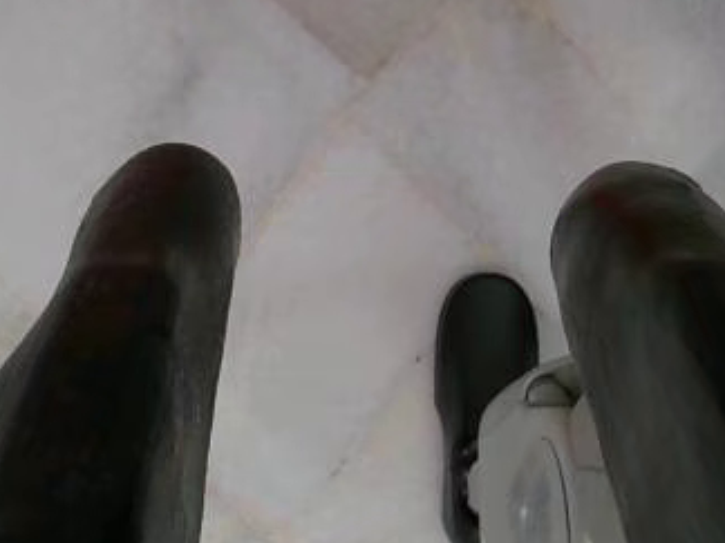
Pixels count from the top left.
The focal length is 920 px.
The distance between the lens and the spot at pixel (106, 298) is 7.1 cm.
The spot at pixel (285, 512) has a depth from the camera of 66.4 cm.
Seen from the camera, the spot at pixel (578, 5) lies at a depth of 64.7 cm.
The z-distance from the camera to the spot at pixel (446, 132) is 65.1 cm.
